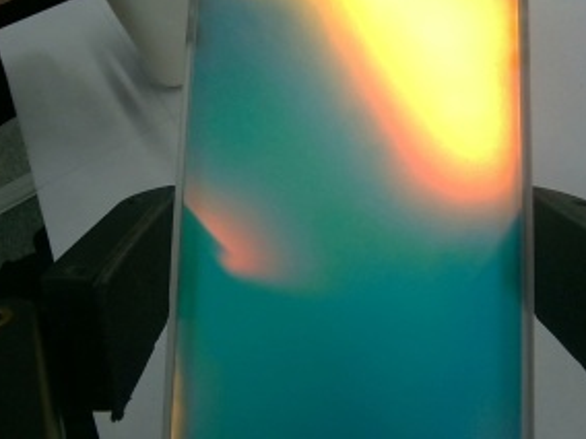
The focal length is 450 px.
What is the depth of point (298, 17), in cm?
8.4
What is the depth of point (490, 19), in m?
0.08
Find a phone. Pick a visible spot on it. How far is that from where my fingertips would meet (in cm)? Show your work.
Where the fingertips would meet: at (342, 217), depth ≈ 11.2 cm
Phone: at (355, 200), depth ≈ 8.1 cm
Forward = object depth − fingertip depth = 8.1 − 11.2 = -3.1 cm
Right of the fingertips ≈ 0.0 cm
Down from the fingertips ≈ -0.5 cm
Distance = √(forward² + right² + down²) = √((-3.1)² + 0.0² + (-0.5)²) = 3.1 cm
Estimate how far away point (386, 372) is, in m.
0.08
